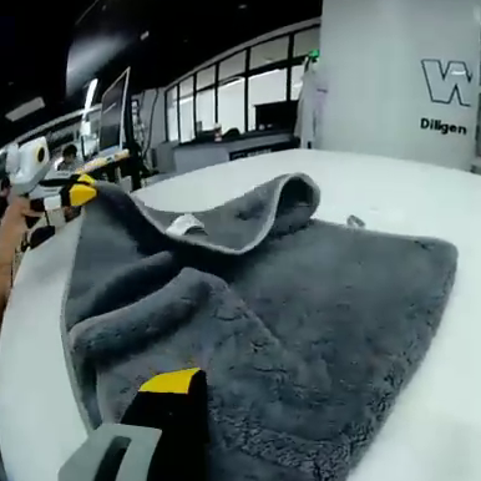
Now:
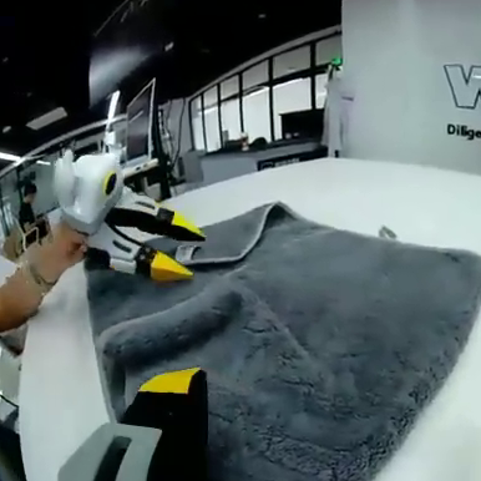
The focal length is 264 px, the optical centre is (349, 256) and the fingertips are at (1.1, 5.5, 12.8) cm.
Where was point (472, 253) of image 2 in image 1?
[441, 241]
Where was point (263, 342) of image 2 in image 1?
[234, 330]
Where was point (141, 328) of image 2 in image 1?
[111, 322]
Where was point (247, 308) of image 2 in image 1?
[216, 296]
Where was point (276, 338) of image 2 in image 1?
[246, 325]
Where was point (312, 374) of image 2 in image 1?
[285, 361]
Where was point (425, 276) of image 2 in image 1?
[395, 262]
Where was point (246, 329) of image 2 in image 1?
[215, 318]
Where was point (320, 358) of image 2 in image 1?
[292, 346]
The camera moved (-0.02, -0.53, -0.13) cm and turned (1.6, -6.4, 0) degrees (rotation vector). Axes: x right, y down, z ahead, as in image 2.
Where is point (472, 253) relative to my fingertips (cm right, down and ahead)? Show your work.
In image 1: (441, 241)
Lens distortion: too large to triangulate
Estimated depth ≈ 26.3 cm
Right of the camera ≈ 13.4 cm
Down from the camera ≈ -0.3 cm
Offset = (right, down, depth) - fingertips = (13.4, -0.3, 26.3) - (1.1, 5.5, 12.8) = (12.3, -5.8, 13.5) cm
Between the fingers? no
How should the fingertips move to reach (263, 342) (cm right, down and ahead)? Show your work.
In image 1: (234, 330)
Lens distortion: too large to triangulate
Estimated depth ≈ 17.0 cm
Right of the camera ≈ -6.0 cm
Down from the camera ≈ 5.9 cm
Offset = (right, down, depth) - fingertips = (-6.0, 5.9, 17.0) - (1.1, 5.5, 12.8) = (-7.1, 0.4, 4.2) cm
Between the fingers? no
